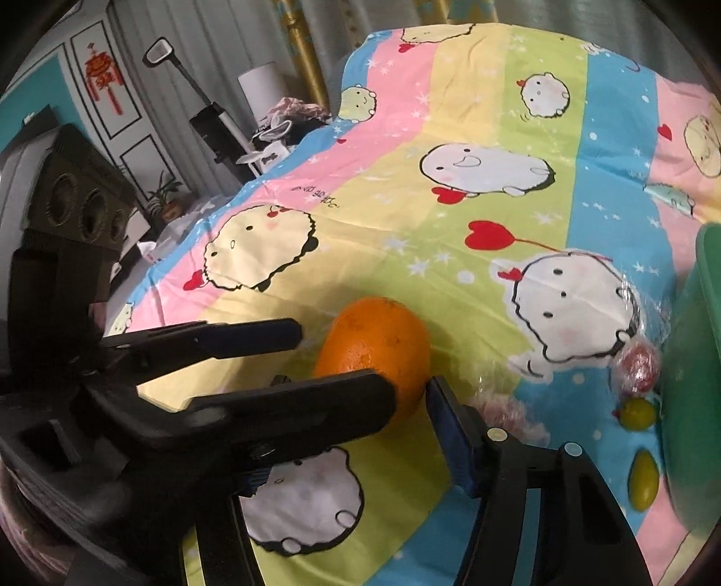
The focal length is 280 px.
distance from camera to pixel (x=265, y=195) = 33.4 centimetres
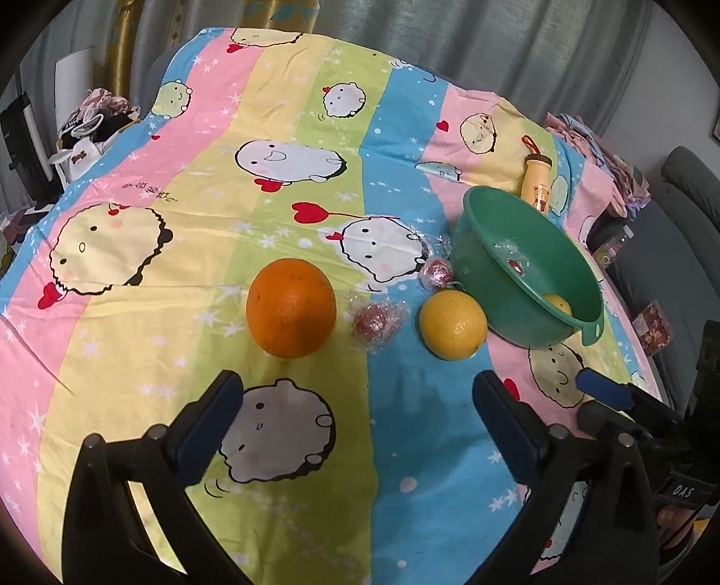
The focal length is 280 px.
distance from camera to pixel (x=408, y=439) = 16.2 centimetres
